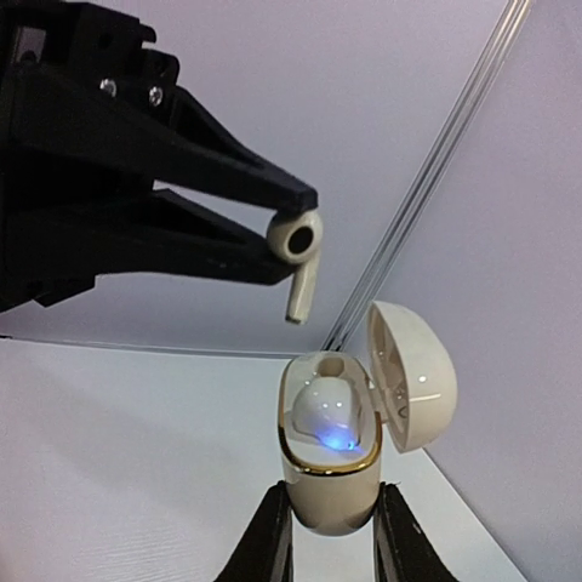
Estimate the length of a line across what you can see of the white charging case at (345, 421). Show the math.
True size ≈ 4.6 cm
Edge pixels: (287, 490), (427, 325)
Apparent size = √((427 - 287)² + (490 - 325)²) = 216 px
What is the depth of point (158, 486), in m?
0.41
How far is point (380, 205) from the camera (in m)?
0.76
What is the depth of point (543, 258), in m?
0.58
